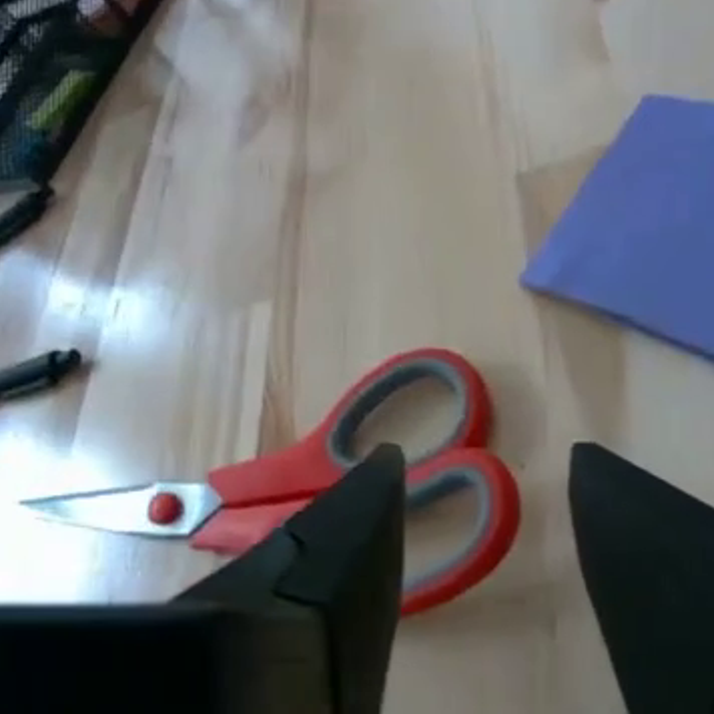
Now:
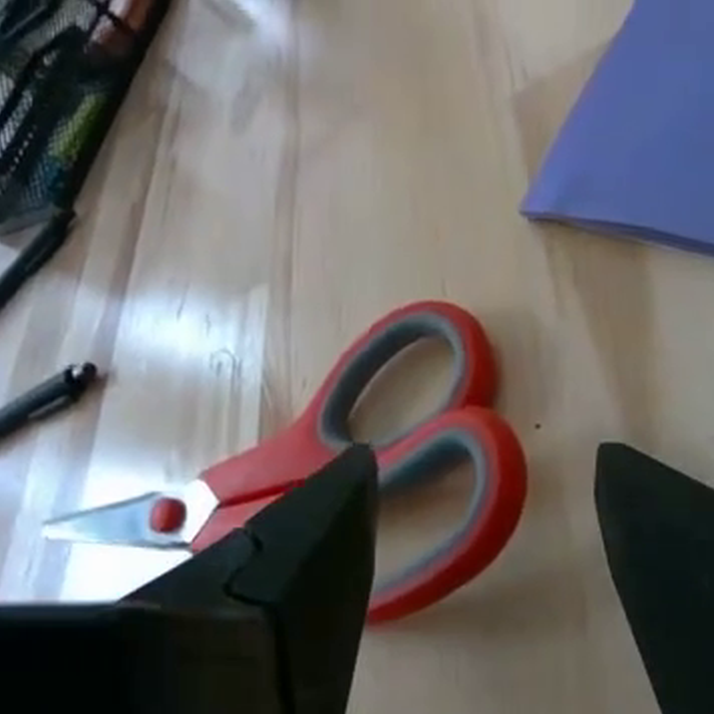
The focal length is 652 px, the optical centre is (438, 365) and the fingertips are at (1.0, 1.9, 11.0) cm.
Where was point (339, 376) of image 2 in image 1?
[351, 403]
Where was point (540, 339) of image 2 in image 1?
[530, 392]
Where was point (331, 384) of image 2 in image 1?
[342, 409]
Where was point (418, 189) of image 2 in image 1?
[425, 238]
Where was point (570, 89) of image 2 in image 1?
[568, 181]
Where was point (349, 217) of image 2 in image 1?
[356, 251]
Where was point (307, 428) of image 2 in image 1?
[318, 445]
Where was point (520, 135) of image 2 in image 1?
[522, 207]
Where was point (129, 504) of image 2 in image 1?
[121, 494]
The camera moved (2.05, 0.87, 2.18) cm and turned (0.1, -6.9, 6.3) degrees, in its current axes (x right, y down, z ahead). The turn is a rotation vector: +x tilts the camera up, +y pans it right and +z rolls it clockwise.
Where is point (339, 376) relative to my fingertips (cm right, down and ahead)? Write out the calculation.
Match in image 1: (351, 403)
Lens distortion: small
With the camera's turn undone = (351, 403) rotated by (-0.1, 6.9, -6.3) degrees = (435, 409)
Shift in x = 435 − 339 = 96 px
Pixels from centre = 435 − 438 = -3 px
Depth = (focal length × move right − pixels from centre × move ahead) / shift = (652 × 2.05 − (-3) × 2.18) / 96 = (1336.6 − (-6.54)) / 96 = 1343.14 / 96 = 14.0 cm
Right of the camera = (x − centre x) × depth / focal length = (339 − 438) × 14.0 / 652 = -2.1 cm
Down from the camera = (y − centre y) × depth / focal length = (376 − 365) × 14.0 / 652 = 0.2 cm
From the fingertips = (right, down, depth) − fingertips = (-2.1, 0.2, 14.0) − (1.0, 1.9, 11.0) = (-3.1, -1.7, 3.0) cm
Would closing now pinch that exact spot? no
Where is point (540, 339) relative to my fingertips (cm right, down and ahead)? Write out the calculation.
Match in image 1: (530, 392)
Lens distortion: small
With the camera's turn undone = (530, 392) rotated by (-0.1, 6.9, -6.3) degrees = (614, 379)
Shift in x = 614 − 540 = 74 px
Pixels from centre = 614 − 438 = 176 px
Depth = (focal length × move right − pixels from centre × move ahead) / shift = (652 × 2.05 − 176 × 2.18) / 74 = (1336.6 − 383.68) / 74 = 952.92 / 74 = 12.9 cm
Right of the camera = (x − centre x) × depth / focal length = (540 − 438) × 12.9 / 652 = 2.0 cm
Down from the camera = (y − centre y) × depth / focal length = (339 − 365) × 12.9 / 652 = -0.5 cm
From the fingertips = (right, down, depth) − fingertips = (2.0, -0.5, 12.9) − (1.0, 1.9, 11.0) = (1.0, -2.4, 1.9) cm
Would closing now pinch that exact spot? no
